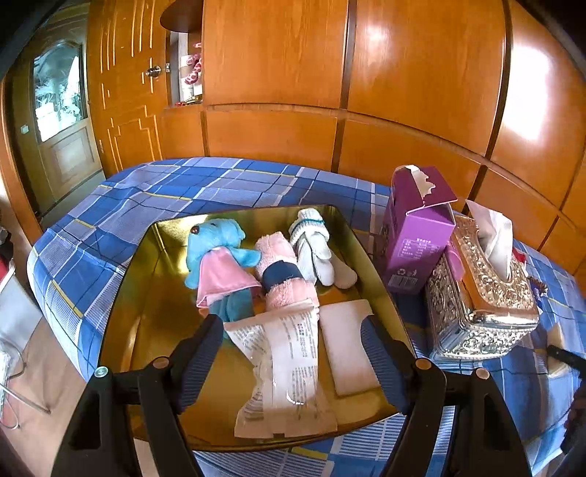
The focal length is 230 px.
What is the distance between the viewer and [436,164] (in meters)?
0.43

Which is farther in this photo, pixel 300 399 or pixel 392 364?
pixel 300 399

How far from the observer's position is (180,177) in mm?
500

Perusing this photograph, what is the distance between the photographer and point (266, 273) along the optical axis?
24.6 cm

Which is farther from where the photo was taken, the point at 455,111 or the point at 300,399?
the point at 455,111

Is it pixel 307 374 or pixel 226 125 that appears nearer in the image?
pixel 307 374

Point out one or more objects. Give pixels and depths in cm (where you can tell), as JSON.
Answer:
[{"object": "rolled pink towel", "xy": [284, 275], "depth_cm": 23.7}, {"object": "gold tray", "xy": [147, 330], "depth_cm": 21.4}, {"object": "blue plush elephant", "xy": [216, 253], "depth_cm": 24.2}, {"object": "blue plaid bed", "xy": [154, 191], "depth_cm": 45.0}, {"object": "ornate silver tissue box", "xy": [480, 297], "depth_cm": 14.3}, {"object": "clear printed wrapper", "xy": [282, 371]}]

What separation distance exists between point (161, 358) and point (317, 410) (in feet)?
0.45

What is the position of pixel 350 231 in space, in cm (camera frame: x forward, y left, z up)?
(27.4, -7.4, 3.0)

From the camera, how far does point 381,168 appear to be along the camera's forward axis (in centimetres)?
49.1

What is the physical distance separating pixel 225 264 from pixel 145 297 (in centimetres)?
12.4

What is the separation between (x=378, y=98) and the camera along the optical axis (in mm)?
380

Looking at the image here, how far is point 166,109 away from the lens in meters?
0.54

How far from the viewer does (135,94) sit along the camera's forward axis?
2.678 ft

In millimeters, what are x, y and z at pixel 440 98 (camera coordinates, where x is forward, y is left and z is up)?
(322, -331, 348)

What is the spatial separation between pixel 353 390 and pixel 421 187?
21.0 cm

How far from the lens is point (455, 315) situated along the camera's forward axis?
162 mm

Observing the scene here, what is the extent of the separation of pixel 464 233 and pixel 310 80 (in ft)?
1.47
